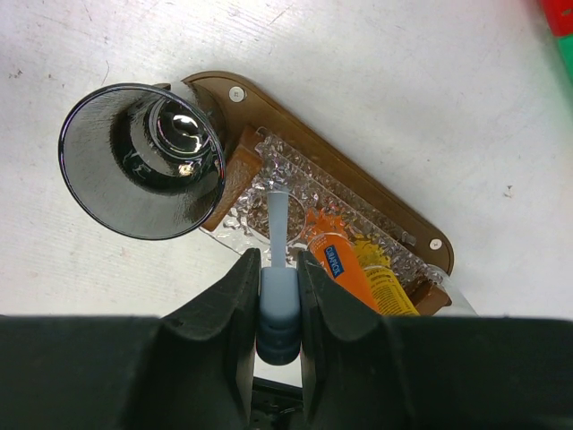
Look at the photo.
### Would a 5 in slot accommodate the dark glassy cup widthwise? Reply YES or NO.
YES

### Estimate depth: the dark glassy cup. Give it in inches. A rough figure will do.
~10 in

